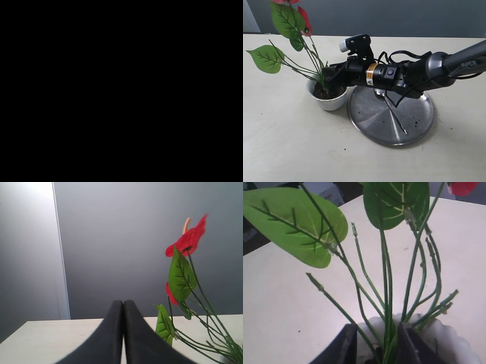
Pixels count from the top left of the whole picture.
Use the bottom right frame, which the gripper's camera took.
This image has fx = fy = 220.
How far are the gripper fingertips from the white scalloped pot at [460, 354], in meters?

0.07 meters.

